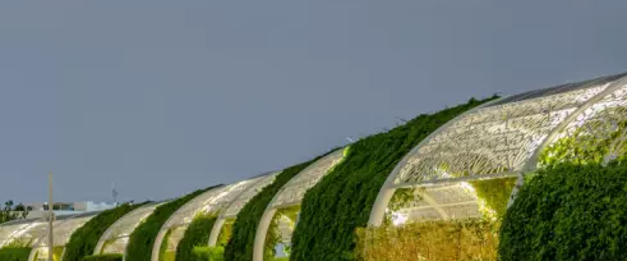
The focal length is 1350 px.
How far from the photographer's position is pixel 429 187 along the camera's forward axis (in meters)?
17.7

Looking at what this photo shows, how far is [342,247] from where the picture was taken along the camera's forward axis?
62.7ft

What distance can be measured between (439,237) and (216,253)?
1382 centimetres

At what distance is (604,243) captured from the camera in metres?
12.5

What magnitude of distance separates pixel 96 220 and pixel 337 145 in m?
18.4

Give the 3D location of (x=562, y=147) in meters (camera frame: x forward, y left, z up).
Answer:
(14.38, -2.69, -0.18)

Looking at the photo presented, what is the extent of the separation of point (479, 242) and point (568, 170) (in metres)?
1.84

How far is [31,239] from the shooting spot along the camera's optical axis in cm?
4706

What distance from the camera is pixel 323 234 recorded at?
19.9m

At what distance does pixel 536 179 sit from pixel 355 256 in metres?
4.67

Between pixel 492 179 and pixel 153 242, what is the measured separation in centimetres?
1927

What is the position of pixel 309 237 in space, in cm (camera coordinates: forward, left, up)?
(2034, 5, -161)

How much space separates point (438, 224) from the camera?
15.9 metres

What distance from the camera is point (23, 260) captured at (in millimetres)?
44444

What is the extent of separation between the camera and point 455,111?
66.6 ft

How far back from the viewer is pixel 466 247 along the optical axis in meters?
15.3

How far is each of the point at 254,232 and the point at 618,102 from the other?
40.6ft

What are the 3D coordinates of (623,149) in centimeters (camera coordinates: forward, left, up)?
(1345, -314, -18)
